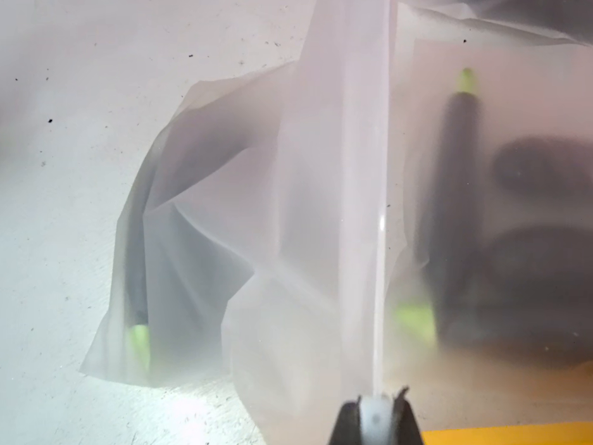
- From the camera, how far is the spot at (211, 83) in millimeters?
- About 421 millimeters
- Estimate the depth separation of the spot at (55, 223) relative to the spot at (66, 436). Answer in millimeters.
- About 77 millimeters
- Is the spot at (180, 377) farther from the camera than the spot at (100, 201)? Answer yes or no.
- No
